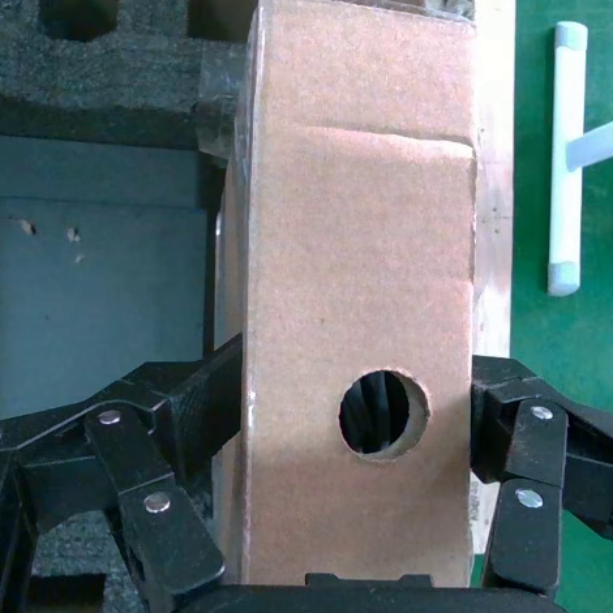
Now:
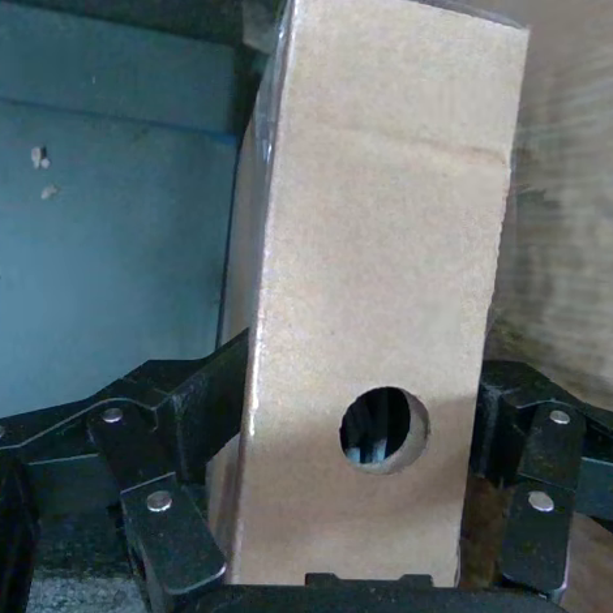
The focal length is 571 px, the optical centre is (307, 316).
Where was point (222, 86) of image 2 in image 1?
[193, 177]
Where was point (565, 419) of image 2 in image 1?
on the gripper
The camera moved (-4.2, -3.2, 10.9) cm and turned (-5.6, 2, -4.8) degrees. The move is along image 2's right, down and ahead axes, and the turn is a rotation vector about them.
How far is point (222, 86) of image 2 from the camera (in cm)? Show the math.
Same point in image 1: (193, 177)
Lens distortion: small
Corrected for the turn = (193, 177) rotated by (5.6, -2, 4.8) degrees = (183, 105)
Disparity in x = 183 - 222 = -39 px
Pixels from centre = 183 - 307 = -124 px
Depth = (focal length × move right - pixels from centre × move ahead) / disparity = (571 × (-4.2) - (-124) × 10.9) / (-39) = (-2398.2 - (-1351.6)) / (-39) = -1046.6 / (-39) = 26.8 cm
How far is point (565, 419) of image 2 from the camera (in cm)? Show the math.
Same point in image 1: it moves with the camera, so can't triangulate
Depth ≈ 11.1 cm
